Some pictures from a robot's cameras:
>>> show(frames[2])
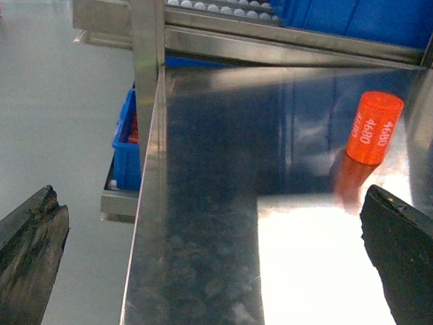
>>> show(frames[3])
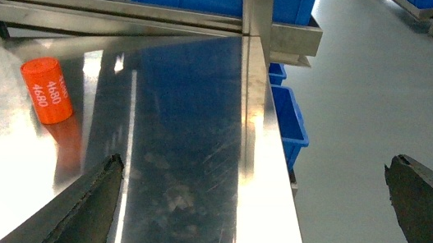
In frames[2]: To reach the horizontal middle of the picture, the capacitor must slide left.
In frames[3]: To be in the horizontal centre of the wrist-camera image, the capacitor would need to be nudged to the right.
